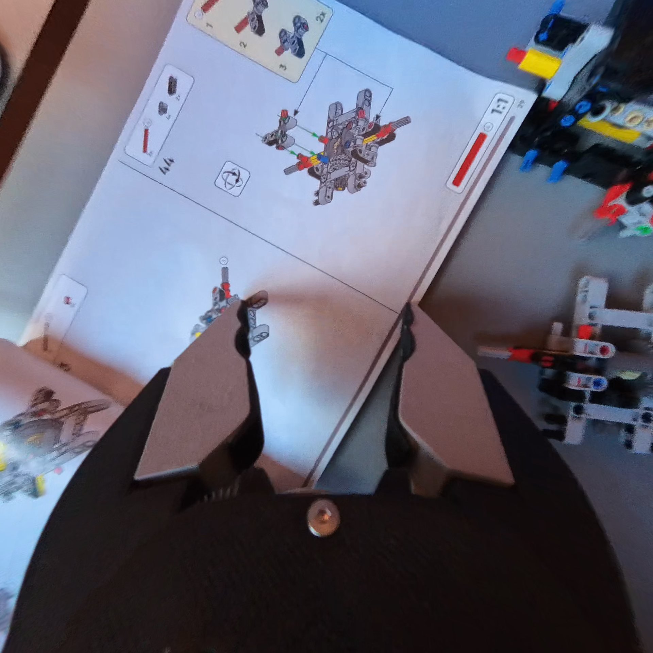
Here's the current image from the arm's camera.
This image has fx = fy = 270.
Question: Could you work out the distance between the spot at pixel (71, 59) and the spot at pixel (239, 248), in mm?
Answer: 150

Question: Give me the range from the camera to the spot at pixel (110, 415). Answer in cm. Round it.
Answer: 14

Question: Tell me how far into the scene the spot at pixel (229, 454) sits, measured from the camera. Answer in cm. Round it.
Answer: 7

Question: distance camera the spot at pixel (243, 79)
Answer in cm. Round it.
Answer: 15

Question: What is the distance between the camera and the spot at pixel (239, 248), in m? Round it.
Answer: 0.16

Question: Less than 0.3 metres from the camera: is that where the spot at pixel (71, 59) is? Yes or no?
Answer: yes

